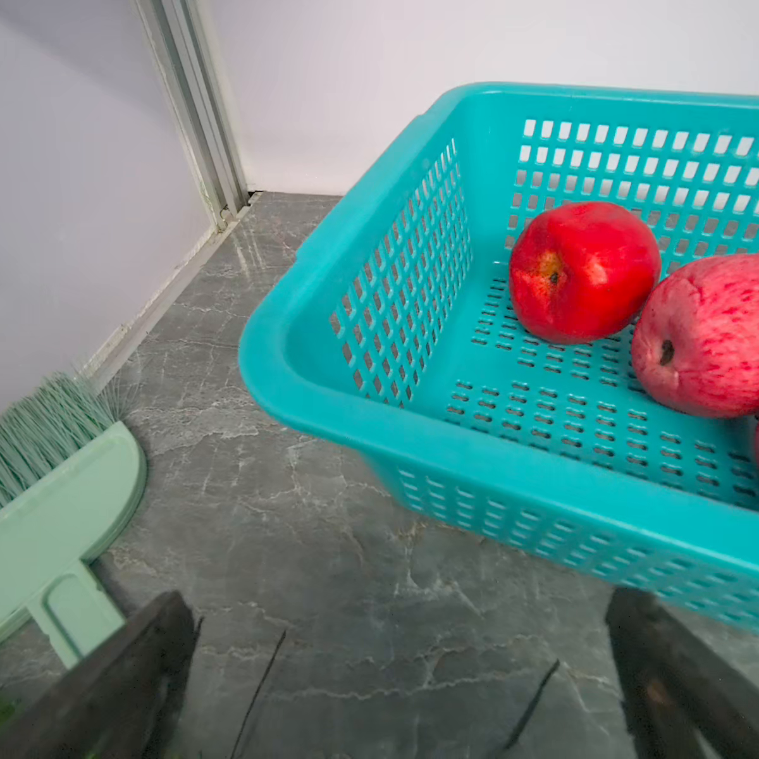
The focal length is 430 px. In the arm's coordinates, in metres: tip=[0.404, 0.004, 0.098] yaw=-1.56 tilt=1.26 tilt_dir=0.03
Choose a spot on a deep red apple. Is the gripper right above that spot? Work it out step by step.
Deep red apple: at (584, 257)
Spot straight below the gripper: (397, 700)
Offset right in the picture ≈ 0.099 m
Offset up in the picture ≈ 0.162 m
Picture right, in the arm's axes = (cos(yaw), sin(yaw)) = (cos(-1.56), sin(-1.56)) = (0.011, -1.000)
Picture up, in the arm's axes = (-sin(yaw), cos(yaw)) = (1.000, 0.011)
Move = offset right × picture right + offset up × picture up = 0.099 × (0.011, -1.000) + 0.162 × (1.000, 0.011) = (0.163, -0.097) m
Target = tip + move = (0.404, 0.004) + (0.163, -0.097) = (0.567, -0.093) m
Length of the move = √(0.163² + (-0.097)²) = 0.190 m
Lined up (within 0.02 m)? 0.190 ≥ 0.02, so no
